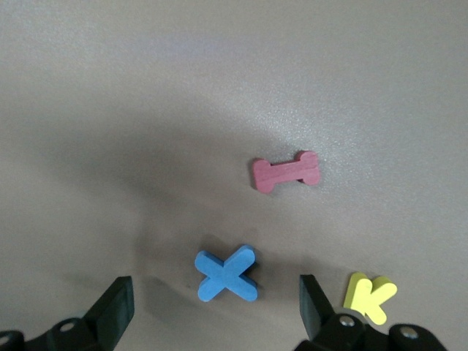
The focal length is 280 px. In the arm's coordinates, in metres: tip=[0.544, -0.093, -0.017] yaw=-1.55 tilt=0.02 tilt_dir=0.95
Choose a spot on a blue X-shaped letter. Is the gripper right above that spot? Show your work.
Blue X-shaped letter: at (224, 274)
Spot straight below the gripper: (217, 279)
Gap right in the picture ≈ 0.005 m
Gap up in the picture ≈ 0.011 m
Picture right, in the arm's axes = (cos(yaw), sin(yaw)) = (cos(-1.55), sin(-1.55)) = (0.021, -1.000)
Picture up, in the arm's axes = (-sin(yaw), cos(yaw)) = (1.000, 0.021)
Move = gap right × picture right + gap up × picture up = 0.005 × (0.021, -1.000) + 0.011 × (1.000, 0.021) = (0.011, -0.005) m
Target = tip + move = (0.544, -0.093) + (0.011, -0.005) = (0.555, -0.098) m
Distance to move = √(0.011² + (-0.005)²) = 0.012 m
Lined up (within 0.02 m)? 0.012 < 0.02, so yes
